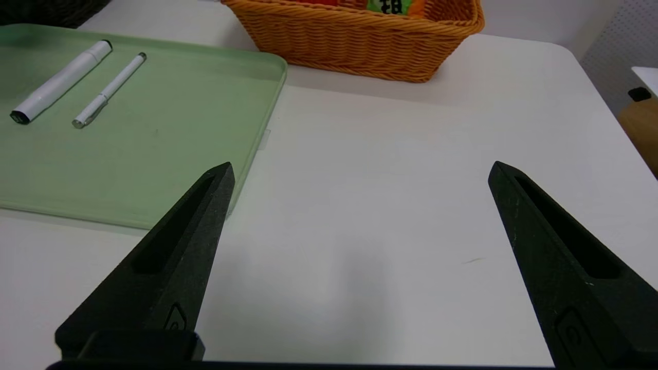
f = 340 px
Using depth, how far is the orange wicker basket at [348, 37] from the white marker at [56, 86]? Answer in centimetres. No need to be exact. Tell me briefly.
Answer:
Roughly 31 cm in a straight line.
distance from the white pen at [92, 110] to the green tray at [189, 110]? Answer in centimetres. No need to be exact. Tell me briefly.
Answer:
Roughly 9 cm in a straight line.
